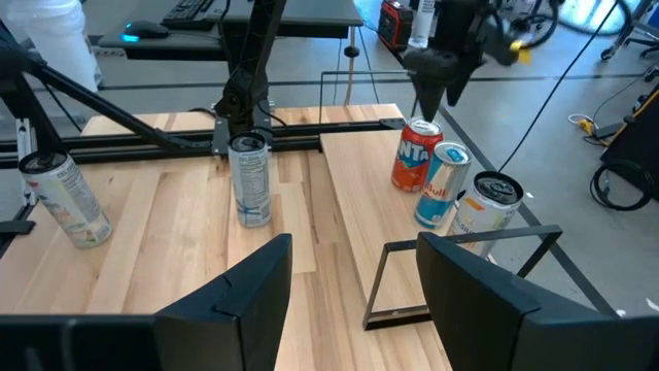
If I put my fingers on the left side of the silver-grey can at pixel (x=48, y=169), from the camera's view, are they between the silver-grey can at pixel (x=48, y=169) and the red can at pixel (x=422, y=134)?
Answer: no
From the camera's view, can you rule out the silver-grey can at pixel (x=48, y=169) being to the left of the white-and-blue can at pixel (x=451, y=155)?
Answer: no
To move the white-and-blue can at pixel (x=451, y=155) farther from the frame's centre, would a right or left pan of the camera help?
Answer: left
